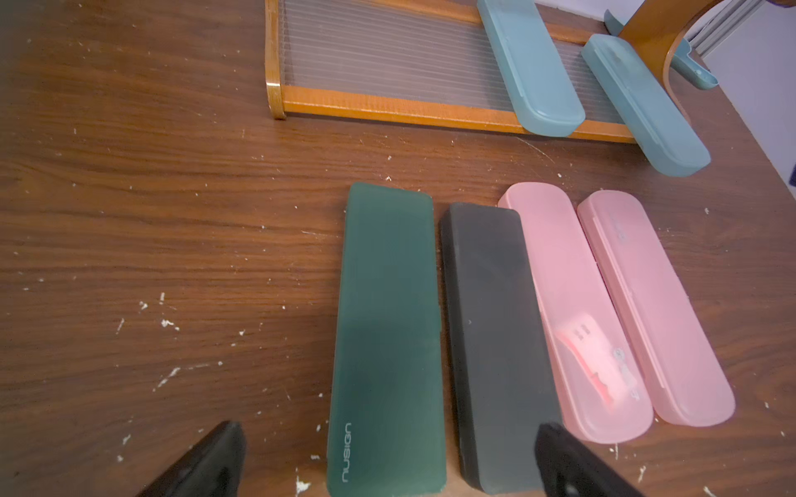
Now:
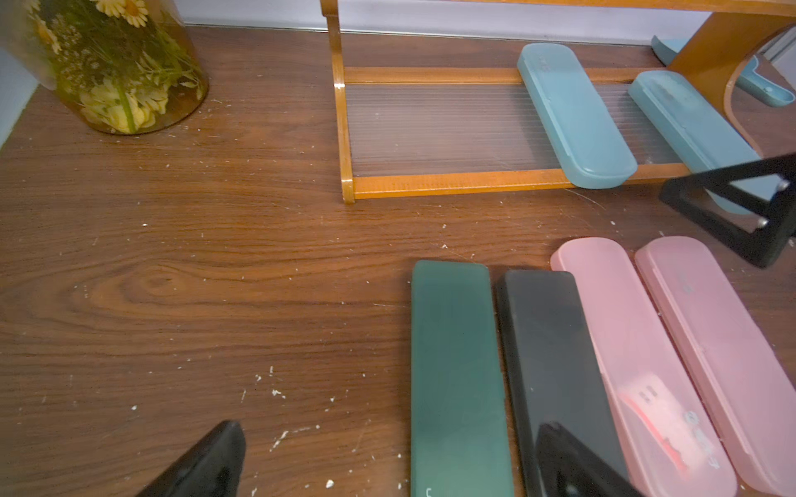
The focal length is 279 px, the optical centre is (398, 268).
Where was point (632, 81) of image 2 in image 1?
[585, 43]
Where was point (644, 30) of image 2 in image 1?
[599, 2]
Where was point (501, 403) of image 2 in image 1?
[436, 334]
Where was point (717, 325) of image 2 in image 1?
[644, 272]
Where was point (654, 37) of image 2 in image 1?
[607, 12]
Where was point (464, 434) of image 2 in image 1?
[392, 365]
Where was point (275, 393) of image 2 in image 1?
[165, 324]
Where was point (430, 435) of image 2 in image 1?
[353, 366]
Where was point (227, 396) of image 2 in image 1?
[96, 327]
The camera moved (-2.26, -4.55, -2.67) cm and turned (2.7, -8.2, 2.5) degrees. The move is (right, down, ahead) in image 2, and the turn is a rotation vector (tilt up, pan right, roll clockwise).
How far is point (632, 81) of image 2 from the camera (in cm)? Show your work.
In image 1: (585, 43)
Lens distortion: small, but non-square pixels can throw off triangulation
Depth by eye ≈ 40.8 cm
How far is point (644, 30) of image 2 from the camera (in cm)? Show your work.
In image 1: (599, 2)
Lens distortion: small, but non-square pixels can throw off triangulation
Depth by eye ≈ 48.7 cm
